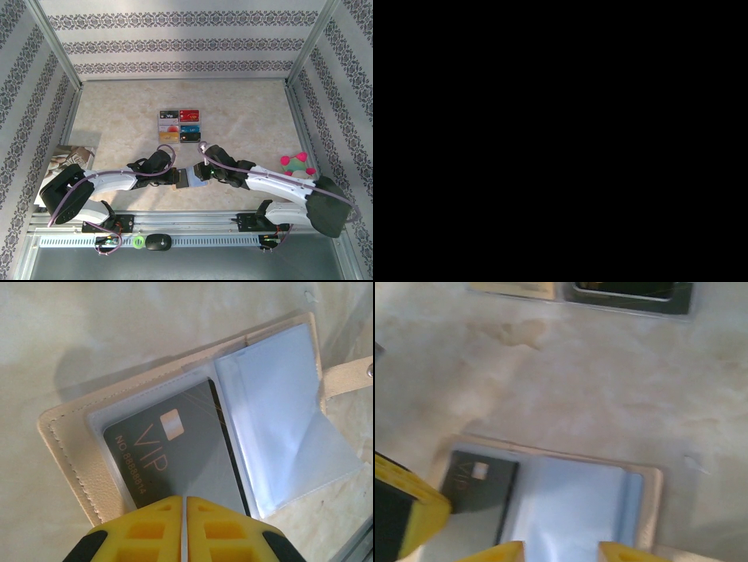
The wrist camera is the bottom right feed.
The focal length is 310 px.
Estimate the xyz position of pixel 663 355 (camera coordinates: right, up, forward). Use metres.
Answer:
(0.068, 0.044, 0.212)

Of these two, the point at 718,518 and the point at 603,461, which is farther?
the point at 603,461

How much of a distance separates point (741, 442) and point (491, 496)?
0.156 m

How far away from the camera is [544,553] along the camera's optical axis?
0.593 ft

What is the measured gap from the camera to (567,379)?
0.744 feet

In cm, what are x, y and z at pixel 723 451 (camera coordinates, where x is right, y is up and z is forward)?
(9.4, -1.7, 18.0)

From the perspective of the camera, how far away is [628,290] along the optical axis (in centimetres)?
21.9

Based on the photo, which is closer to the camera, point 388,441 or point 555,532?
point 555,532

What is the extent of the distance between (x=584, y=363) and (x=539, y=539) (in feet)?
0.408

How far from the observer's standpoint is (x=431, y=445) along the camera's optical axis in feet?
0.792

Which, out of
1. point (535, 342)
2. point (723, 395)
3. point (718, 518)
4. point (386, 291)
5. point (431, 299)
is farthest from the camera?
point (386, 291)

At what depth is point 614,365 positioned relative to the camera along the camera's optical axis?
0.220m

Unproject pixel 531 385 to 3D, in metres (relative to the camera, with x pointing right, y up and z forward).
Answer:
(-0.022, 0.027, 0.234)

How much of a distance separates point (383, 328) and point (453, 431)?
0.150m

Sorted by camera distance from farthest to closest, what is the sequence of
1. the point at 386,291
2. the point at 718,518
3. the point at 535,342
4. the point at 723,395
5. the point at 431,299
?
the point at 386,291 → the point at 431,299 → the point at 535,342 → the point at 723,395 → the point at 718,518

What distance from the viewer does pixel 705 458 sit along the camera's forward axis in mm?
181

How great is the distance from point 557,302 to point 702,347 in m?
0.117

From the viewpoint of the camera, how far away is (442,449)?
0.778 feet

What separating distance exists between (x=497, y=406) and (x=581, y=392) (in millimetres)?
65

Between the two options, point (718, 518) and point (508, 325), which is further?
point (508, 325)

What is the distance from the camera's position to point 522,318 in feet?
0.850

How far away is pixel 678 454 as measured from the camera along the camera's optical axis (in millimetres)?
187

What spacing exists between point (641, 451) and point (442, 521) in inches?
5.27
